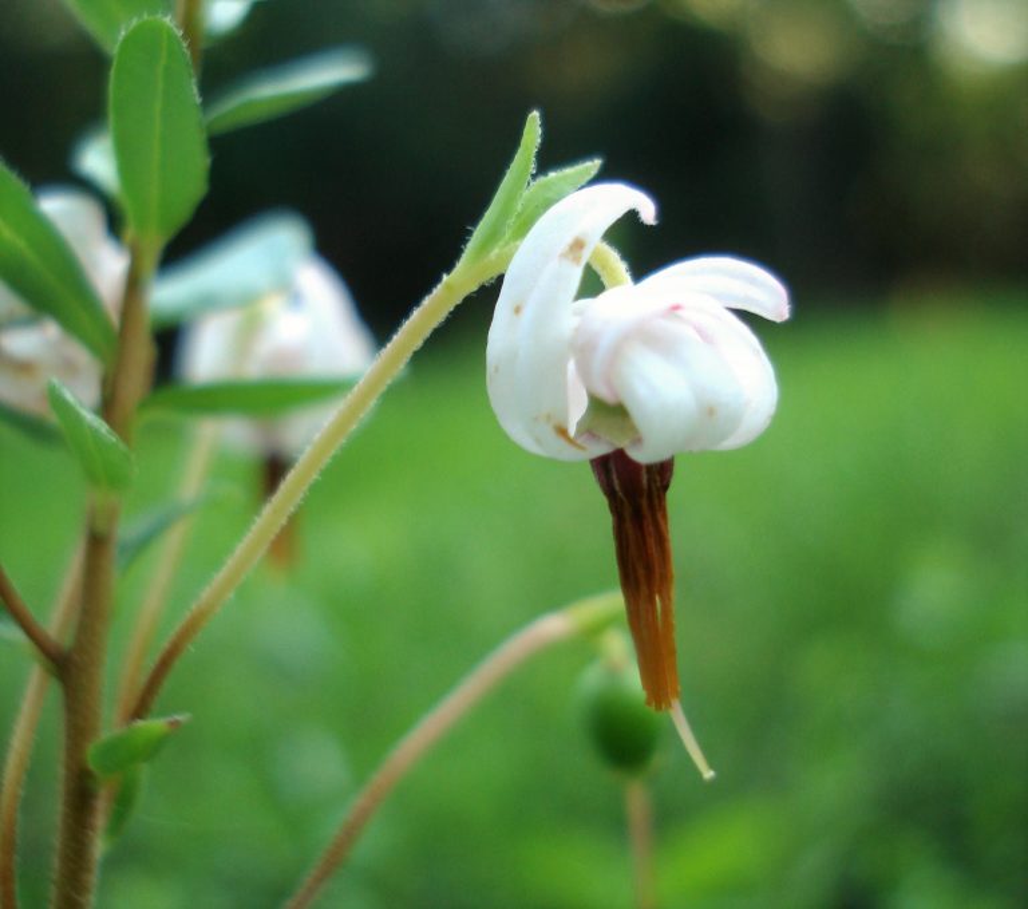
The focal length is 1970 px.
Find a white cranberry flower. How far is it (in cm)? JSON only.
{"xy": [631, 388], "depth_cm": 4.2}
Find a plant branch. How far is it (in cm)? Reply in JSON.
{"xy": [319, 462], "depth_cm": 4.6}
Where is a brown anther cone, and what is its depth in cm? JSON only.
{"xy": [644, 565], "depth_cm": 4.5}
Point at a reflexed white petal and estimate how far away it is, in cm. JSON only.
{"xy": [550, 320], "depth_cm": 4.2}
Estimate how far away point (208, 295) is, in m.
0.065
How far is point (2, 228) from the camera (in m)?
0.052
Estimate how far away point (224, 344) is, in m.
0.070
